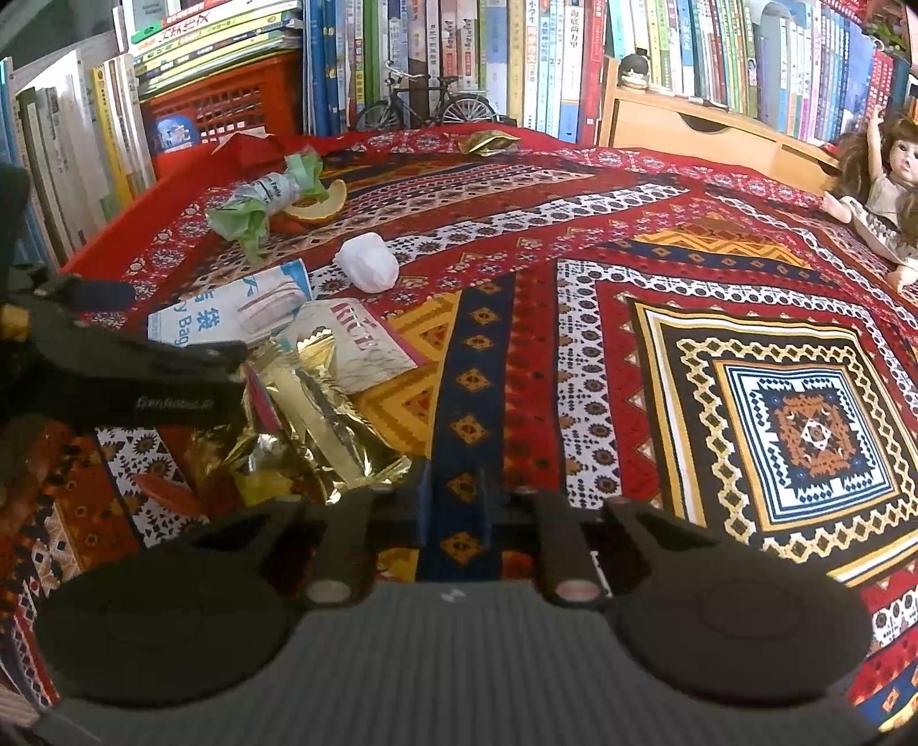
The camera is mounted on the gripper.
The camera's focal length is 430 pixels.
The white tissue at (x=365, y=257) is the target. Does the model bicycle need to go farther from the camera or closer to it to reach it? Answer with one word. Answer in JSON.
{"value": "closer"}
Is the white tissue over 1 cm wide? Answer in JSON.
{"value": true}
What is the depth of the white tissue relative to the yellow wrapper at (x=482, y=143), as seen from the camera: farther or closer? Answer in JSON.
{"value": "closer"}
